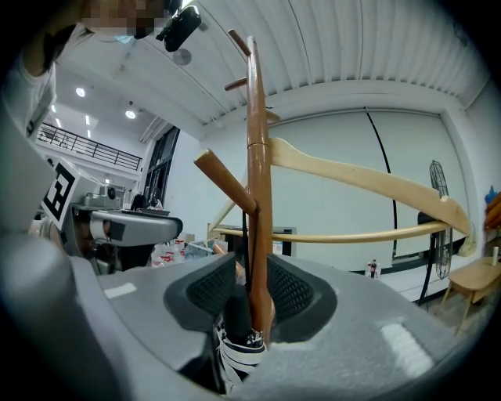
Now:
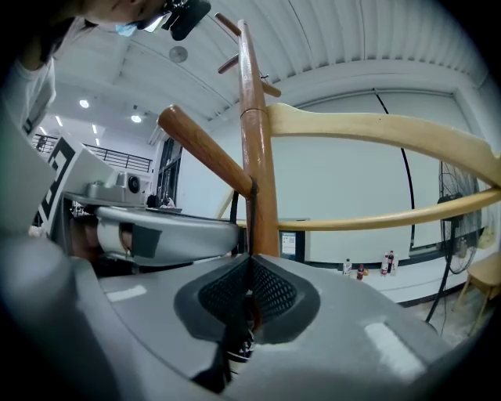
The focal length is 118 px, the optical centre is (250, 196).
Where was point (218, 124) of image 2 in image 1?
[212, 130]
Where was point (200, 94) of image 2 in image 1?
[198, 98]
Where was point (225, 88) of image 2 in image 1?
[223, 95]
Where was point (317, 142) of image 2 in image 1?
hidden
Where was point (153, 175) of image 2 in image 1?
[142, 174]
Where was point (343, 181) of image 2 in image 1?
[329, 193]
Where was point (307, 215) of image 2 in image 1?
[293, 225]
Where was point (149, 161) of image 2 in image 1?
[139, 159]
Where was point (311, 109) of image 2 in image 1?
[304, 123]
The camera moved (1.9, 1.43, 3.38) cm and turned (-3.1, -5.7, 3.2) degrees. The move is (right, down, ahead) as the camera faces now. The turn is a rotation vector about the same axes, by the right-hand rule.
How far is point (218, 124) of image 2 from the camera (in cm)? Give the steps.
Same point in image 1: (212, 130)
Lens distortion: too large to triangulate
Depth by eye ~ 197.7 cm
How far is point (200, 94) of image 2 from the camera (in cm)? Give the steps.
Same point in image 1: (198, 98)
Lens distortion: too large to triangulate
Depth by eye ~ 144.8 cm
